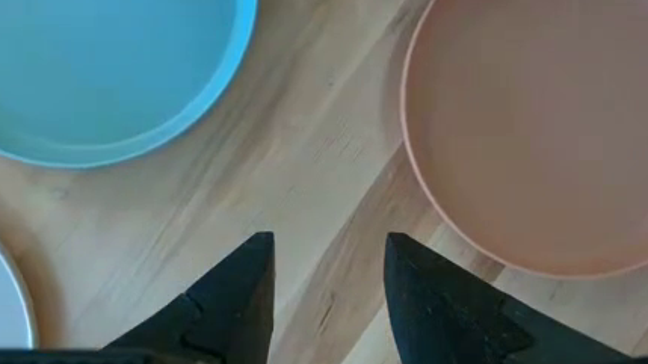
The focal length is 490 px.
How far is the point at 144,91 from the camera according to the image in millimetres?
258

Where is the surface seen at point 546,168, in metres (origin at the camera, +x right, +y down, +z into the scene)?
(0.123, -0.008, 0.280)

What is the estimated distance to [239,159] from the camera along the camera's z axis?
26.5cm

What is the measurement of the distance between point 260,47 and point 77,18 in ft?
0.329

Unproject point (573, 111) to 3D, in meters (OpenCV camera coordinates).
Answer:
(0.139, -0.040, 0.281)

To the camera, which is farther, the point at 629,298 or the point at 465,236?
the point at 629,298

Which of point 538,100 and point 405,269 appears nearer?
point 405,269

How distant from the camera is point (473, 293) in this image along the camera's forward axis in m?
0.078

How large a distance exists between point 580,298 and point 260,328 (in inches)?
10.20

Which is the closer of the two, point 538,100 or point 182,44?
point 182,44

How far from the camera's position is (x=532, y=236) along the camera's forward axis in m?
0.278

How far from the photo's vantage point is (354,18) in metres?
0.270

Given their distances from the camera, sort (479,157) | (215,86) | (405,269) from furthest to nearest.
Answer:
1. (479,157)
2. (215,86)
3. (405,269)

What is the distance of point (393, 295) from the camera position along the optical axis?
0.331 ft

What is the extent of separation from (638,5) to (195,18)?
24.8 centimetres

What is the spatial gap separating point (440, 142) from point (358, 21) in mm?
80

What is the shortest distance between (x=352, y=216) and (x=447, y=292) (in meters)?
0.194

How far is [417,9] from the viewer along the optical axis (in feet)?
0.896

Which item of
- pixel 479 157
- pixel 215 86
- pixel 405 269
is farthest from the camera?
pixel 479 157

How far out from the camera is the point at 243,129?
10.44 inches

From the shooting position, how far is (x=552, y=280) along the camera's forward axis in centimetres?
28.4

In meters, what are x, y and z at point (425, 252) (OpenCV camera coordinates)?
(0.019, 0.014, 0.097)

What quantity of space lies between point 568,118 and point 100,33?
263 mm
